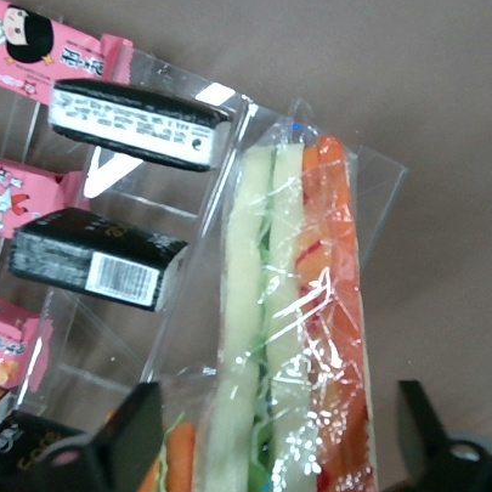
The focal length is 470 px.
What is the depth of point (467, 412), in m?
0.402
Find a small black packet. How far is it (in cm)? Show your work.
Pixel: (73, 248)
Endpoints: (15, 234), (176, 275)
Apparent span = √((176 - 15)² + (275 - 234)²) = 166 px
Physical span ≈ 7.7 cm
Depth = focal length · physical span / apparent span = 470 · 7.7 / 166 = 21.8 cm
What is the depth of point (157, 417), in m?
0.138
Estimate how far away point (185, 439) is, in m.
0.216
